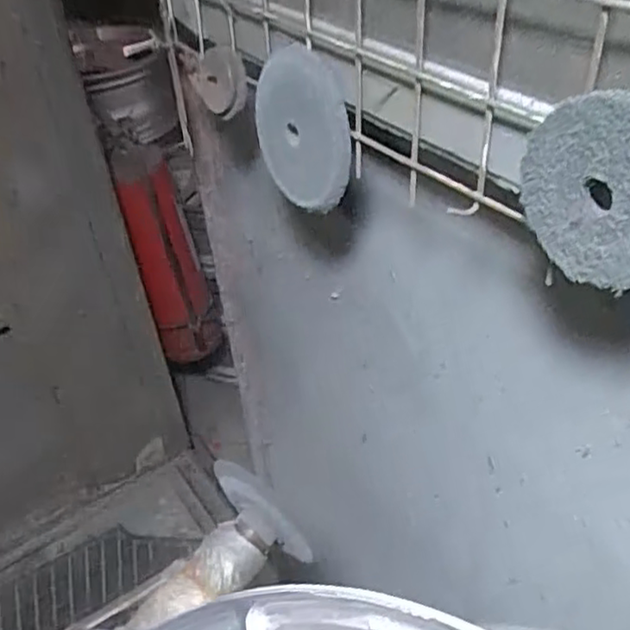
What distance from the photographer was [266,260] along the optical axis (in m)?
0.75

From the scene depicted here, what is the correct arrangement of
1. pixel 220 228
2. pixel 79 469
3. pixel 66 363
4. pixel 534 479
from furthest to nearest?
pixel 79 469
pixel 66 363
pixel 220 228
pixel 534 479

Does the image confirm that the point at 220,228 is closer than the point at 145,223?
Yes

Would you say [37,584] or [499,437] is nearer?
[499,437]

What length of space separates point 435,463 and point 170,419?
969mm

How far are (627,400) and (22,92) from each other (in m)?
1.03

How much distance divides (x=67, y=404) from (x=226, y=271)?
745 millimetres

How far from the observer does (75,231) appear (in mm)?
1221

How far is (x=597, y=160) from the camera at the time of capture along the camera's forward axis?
29.3 cm

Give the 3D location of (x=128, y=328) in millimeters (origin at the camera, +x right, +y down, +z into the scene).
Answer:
(-363, 27, 1330)

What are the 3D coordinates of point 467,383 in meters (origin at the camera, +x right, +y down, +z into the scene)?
(0.123, 0.055, 0.543)

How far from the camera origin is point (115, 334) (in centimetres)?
132.7

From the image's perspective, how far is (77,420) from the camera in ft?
4.66

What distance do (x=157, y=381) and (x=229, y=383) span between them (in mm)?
450

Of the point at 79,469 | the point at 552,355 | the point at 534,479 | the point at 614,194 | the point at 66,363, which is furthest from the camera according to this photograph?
the point at 79,469

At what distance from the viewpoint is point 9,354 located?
129.1 cm

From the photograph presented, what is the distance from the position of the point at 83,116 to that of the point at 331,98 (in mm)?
819

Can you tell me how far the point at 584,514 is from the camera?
1.608ft

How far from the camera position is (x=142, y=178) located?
4.442 ft

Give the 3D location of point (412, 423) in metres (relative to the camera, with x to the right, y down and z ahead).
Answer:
(0.093, 0.102, 0.637)

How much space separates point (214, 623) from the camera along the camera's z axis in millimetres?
362

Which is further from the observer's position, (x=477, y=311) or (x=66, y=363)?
(x=66, y=363)

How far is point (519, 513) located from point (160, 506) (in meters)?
1.14
